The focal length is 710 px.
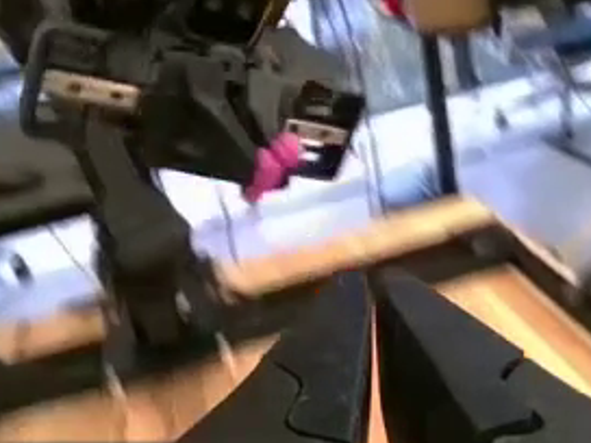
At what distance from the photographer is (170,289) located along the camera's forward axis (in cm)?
68.1

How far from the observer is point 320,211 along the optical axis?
9.835ft

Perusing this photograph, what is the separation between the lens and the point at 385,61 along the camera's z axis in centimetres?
364.2

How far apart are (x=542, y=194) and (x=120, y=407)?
2.466 meters

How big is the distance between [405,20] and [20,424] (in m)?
2.236

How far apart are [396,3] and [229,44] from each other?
2496 mm

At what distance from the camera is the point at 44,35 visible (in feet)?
1.069

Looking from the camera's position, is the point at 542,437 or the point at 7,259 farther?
the point at 7,259

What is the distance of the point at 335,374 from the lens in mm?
71

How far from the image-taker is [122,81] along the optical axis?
0.347 m

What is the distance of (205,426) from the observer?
0.063 meters

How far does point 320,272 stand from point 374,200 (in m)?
2.219

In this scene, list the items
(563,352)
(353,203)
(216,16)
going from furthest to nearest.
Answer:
(353,203) > (563,352) > (216,16)

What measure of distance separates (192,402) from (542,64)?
3.170 meters

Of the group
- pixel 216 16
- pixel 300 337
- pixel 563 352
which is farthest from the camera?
pixel 563 352

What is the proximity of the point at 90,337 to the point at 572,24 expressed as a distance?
310.6 cm

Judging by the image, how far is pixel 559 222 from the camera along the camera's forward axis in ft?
8.504

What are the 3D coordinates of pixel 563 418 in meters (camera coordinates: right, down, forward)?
(0.024, 0.017, 0.062)

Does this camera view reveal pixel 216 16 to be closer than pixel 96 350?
Yes

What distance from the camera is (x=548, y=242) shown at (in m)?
2.481

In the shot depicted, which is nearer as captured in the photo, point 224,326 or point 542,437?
point 542,437

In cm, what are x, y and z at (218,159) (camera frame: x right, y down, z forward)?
(-3.6, -3.0, 33.2)

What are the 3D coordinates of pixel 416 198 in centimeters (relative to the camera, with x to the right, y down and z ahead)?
(50.3, -9.8, 291.6)
